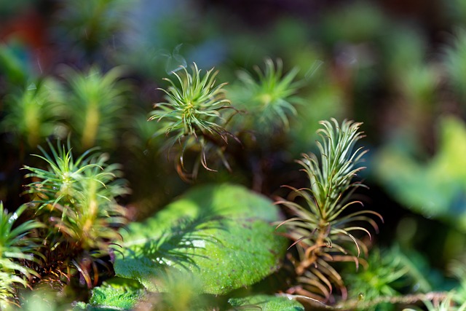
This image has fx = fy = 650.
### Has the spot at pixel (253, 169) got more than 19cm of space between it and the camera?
no

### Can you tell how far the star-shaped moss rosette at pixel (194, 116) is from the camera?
The star-shaped moss rosette at pixel (194, 116) is at a depth of 11.5cm.

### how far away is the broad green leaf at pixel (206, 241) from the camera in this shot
The range from the camera to the broad green leaf at pixel (206, 241) is 11.7cm.

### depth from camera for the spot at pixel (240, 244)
Measured from the camera, the spot at pixel (240, 244) is 11.7cm away.

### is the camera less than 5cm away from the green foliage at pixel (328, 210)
no

